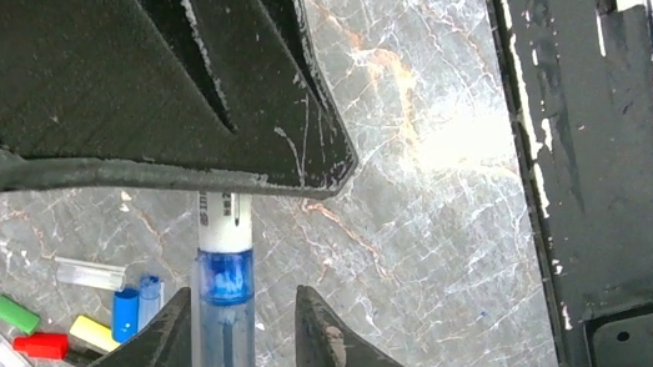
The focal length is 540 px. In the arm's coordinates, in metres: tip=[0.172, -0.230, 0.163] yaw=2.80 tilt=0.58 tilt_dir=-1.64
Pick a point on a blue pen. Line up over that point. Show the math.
Blue pen: at (224, 312)
Going straight down, the gripper lands at: (246, 297)
Offset right in the picture ≈ 0.002 m
Offset up in the picture ≈ 0.012 m (measured in the arm's xy plane; from this camera angle, the point appears below the landing spot)
Picture right, in the arm's axes = (cos(yaw), sin(yaw)) = (cos(2.80), sin(2.80)) = (-0.942, 0.335)
Picture up, in the arm's axes = (-sin(yaw), cos(yaw)) = (-0.335, -0.942)
Move = offset right · picture right + offset up · picture up = 0.002 · (-0.942, 0.335) + 0.012 · (-0.335, -0.942) = (-0.006, -0.011) m
Goal = tip + move = (0.172, -0.230) + (-0.006, -0.011) = (0.166, -0.241) m
Length of the move = √((-0.006)² + (-0.011)²) = 0.013 m
Lined up before moving (within 0.02 m)? 0.013 < 0.02, so yes
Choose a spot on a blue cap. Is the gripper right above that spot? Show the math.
Blue cap: at (125, 300)
Going straight down, the gripper lands at: (246, 297)
Offset right in the picture ≈ -0.099 m
Offset up in the picture ≈ -0.077 m
Picture right, in the arm's axes = (cos(yaw), sin(yaw)) = (cos(2.80), sin(2.80)) = (-0.942, 0.335)
Picture up, in the arm's axes = (-sin(yaw), cos(yaw)) = (-0.335, -0.942)
Move = offset right · picture right + offset up · picture up = -0.099 · (-0.942, 0.335) + (-0.077) · (-0.335, -0.942) = (0.119, 0.039) m
Goal = tip + move = (0.172, -0.230) + (0.119, 0.039) = (0.291, -0.191) m
Length of the move = √(0.119² + 0.039²) = 0.125 m
Lined up (within 0.02 m)? 0.125 ≥ 0.02, so no
